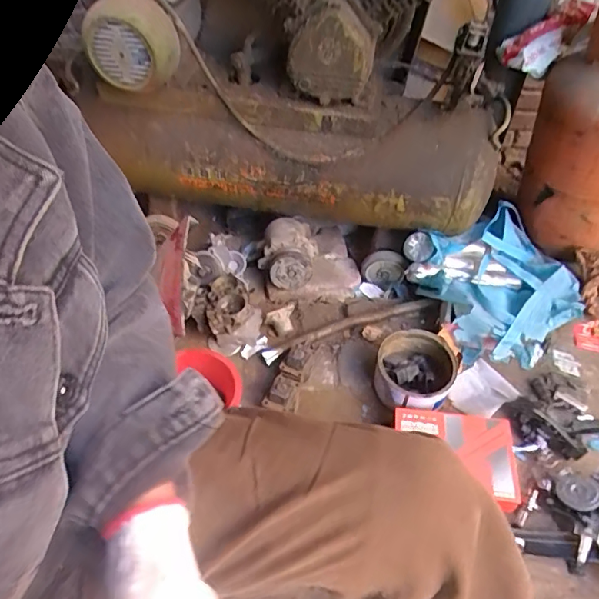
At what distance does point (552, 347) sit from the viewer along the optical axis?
109.4cm

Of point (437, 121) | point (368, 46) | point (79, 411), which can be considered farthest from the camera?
point (437, 121)

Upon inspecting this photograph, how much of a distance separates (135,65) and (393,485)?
2.698 ft

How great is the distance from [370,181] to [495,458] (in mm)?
579

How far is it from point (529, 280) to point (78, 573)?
3.367 ft

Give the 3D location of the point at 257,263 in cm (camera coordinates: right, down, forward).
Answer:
(-10.0, -8.5, 117.3)

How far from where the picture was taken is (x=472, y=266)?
46.09 inches

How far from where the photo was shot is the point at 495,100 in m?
0.968

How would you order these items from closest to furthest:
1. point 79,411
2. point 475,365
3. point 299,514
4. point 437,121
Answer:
point 79,411
point 299,514
point 437,121
point 475,365

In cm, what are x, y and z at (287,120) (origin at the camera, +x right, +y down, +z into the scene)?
(-2.4, -34.8, 96.3)

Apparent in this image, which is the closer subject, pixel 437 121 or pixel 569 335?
pixel 437 121

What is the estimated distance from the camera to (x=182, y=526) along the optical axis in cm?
32.6

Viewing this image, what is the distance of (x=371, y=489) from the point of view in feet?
1.374

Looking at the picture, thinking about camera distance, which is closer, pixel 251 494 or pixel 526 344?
pixel 251 494

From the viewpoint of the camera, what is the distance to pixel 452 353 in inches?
39.63

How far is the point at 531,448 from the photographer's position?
956 millimetres

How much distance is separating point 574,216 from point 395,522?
0.964 m

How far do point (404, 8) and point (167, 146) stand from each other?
1.689 feet

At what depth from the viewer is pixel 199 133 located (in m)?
1.004

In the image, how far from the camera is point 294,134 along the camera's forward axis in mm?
979

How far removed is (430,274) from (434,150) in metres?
0.282

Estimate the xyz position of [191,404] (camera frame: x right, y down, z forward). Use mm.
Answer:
(-80, 78, 368)
